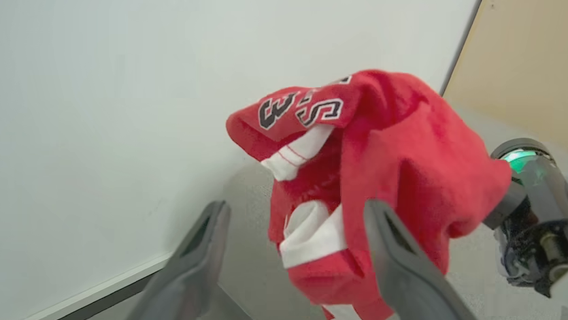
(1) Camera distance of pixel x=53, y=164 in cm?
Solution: Somewhere near 48.5 centimetres.
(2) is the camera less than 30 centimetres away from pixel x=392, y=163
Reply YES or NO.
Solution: YES.
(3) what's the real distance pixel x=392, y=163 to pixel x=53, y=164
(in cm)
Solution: Estimated: 52.2 centimetres.
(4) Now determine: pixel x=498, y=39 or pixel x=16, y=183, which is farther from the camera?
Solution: I think pixel x=498, y=39.
